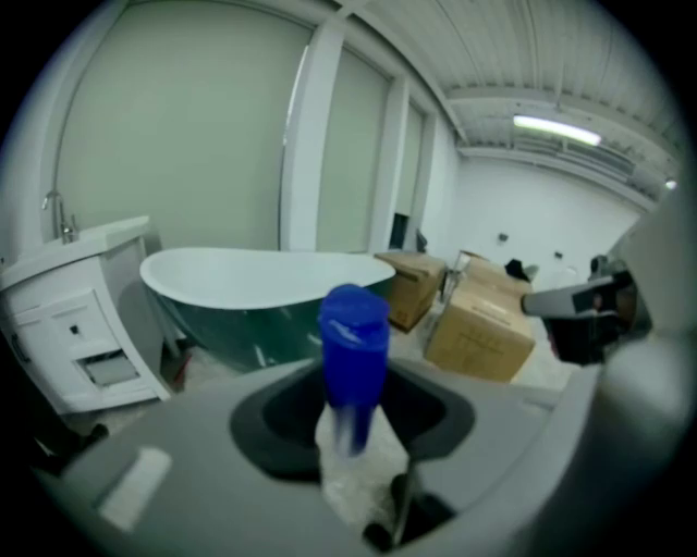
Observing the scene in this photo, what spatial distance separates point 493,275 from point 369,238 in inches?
47.82

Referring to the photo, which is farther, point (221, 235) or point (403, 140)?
point (403, 140)

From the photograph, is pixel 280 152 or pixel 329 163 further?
pixel 329 163

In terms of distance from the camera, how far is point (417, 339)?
116.0cm

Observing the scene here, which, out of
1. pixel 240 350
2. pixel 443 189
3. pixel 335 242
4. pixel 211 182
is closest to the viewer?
pixel 240 350

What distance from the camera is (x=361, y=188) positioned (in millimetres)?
1442

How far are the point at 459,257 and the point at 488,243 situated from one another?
5.180ft

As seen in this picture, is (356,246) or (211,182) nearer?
(211,182)

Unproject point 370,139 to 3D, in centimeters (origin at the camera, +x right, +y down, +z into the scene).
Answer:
(20.2, -133.2, 129.3)

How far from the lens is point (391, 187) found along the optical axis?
4.825ft

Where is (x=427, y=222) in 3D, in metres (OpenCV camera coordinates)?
(1.100, -0.794, 2.136)

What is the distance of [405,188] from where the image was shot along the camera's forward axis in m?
1.88

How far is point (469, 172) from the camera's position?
8.061 feet

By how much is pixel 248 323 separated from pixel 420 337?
120.8 cm

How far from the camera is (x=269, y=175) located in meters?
0.92

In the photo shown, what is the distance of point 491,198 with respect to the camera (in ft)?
7.59

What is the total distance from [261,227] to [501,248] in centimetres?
366.0

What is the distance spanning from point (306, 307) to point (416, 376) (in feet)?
1.33

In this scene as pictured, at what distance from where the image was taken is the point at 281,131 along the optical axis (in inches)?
32.70

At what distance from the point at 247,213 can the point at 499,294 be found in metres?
1.76

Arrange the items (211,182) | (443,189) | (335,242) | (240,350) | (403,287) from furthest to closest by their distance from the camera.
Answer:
(443,189), (335,242), (403,287), (211,182), (240,350)

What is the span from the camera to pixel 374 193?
5.159 ft

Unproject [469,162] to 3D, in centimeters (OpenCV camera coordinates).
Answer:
(235.6, -227.9, 239.6)
